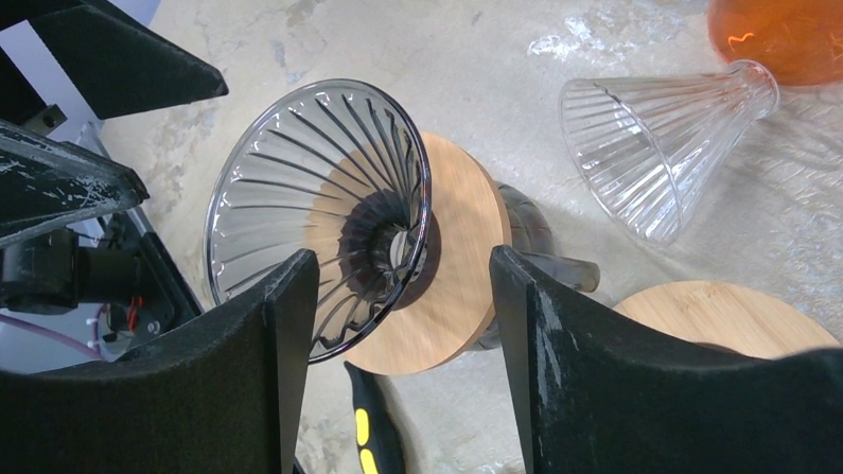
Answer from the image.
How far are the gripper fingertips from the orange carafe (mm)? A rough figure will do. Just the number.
199
